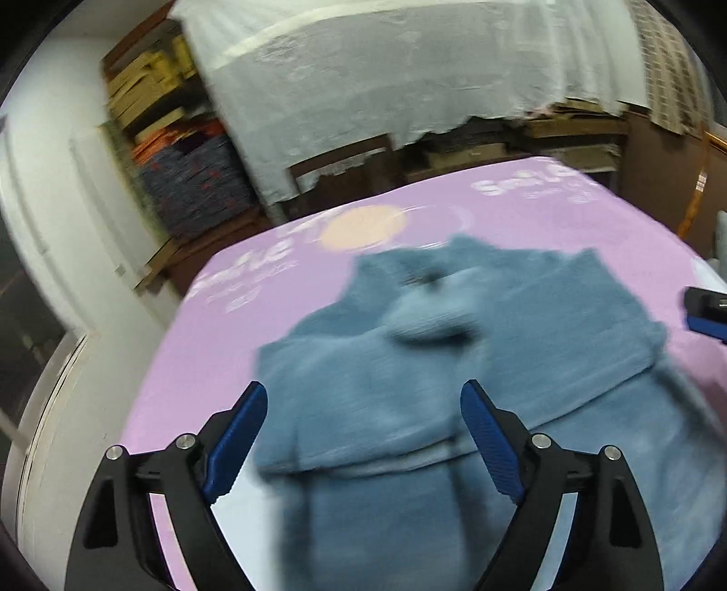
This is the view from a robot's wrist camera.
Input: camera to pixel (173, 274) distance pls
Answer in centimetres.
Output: Close to 114.5 centimetres.
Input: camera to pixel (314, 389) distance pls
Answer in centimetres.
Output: Close to 19.8 centimetres.
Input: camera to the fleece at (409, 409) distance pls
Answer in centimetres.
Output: Close to 16.0 centimetres.
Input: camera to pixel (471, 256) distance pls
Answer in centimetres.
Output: Close to 27.0 centimetres.
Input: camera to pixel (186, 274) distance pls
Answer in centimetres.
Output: Close to 115.2 centimetres.
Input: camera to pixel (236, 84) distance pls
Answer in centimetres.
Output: Close to 67.4 centimetres.
